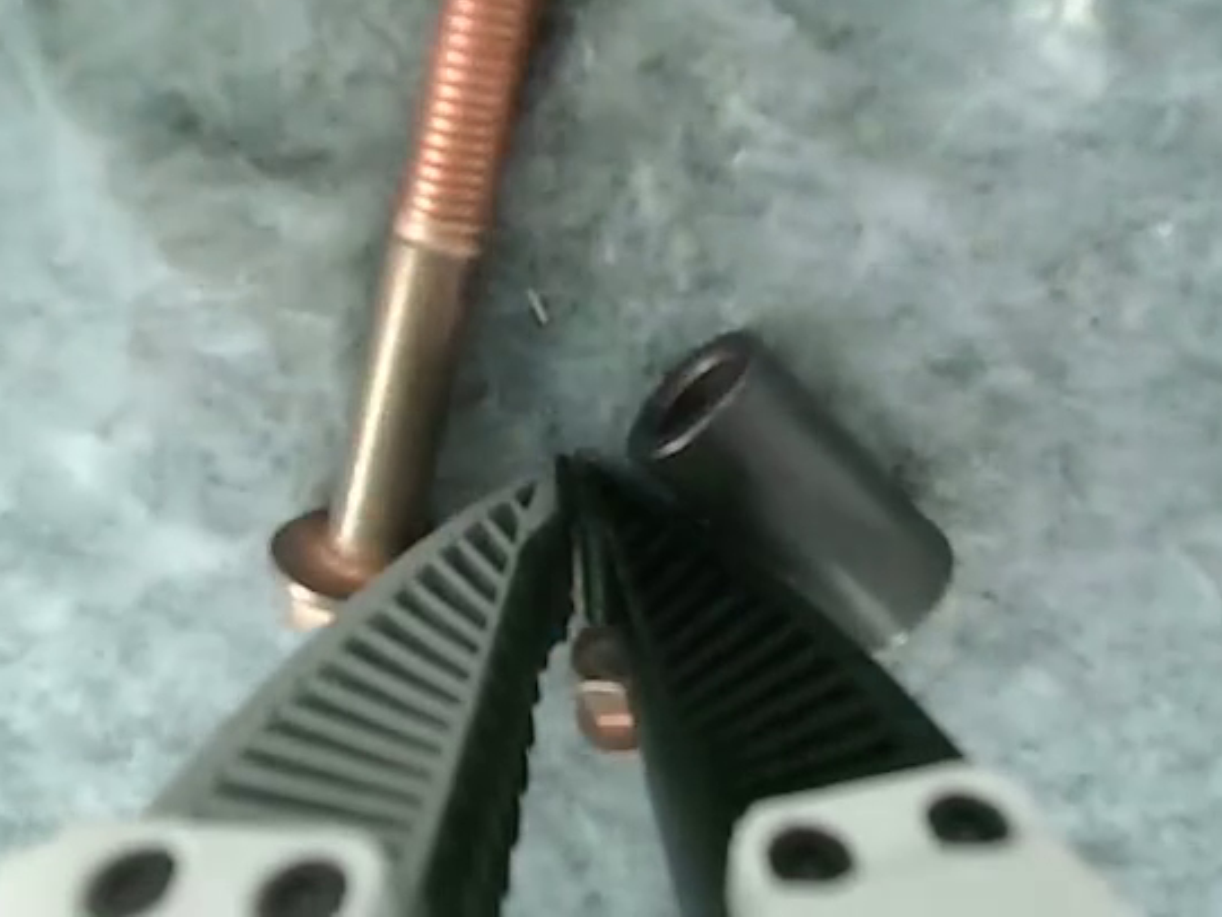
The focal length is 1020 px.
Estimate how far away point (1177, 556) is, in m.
0.12
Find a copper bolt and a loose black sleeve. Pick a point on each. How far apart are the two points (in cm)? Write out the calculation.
Copper bolt: pixel (419, 274), depth ≈ 10.1 cm
Loose black sleeve: pixel (789, 484), depth ≈ 10.5 cm
Gap in the image plane ≈ 4.3 cm
Depth gap = 10.5 - 10.1 = 0.4 cm
Straight-line distance = sqrt(gap in the image plane^2 + depth gap^2) = sqrt(4.3^2 + 0.4^2) = 4.3 cm
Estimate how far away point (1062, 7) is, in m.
0.10
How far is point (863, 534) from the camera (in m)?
0.11
